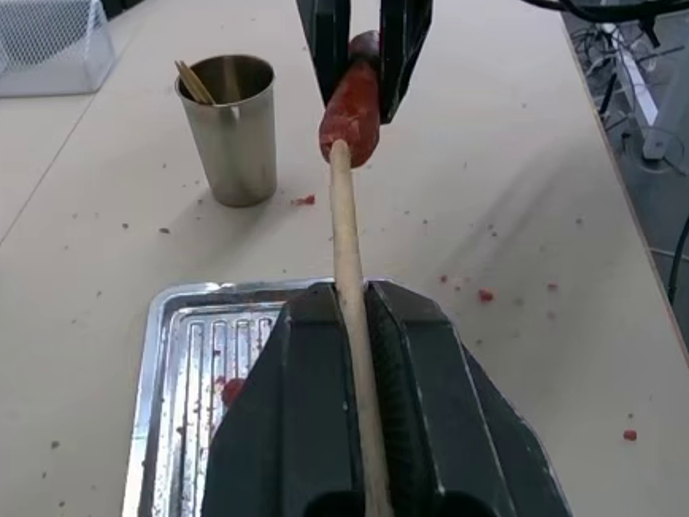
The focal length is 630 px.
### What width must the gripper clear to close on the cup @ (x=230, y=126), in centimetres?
About 5.0 centimetres across.

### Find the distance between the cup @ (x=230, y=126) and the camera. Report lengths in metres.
About 0.364 metres from the camera.

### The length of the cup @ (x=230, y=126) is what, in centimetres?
9.4 centimetres.

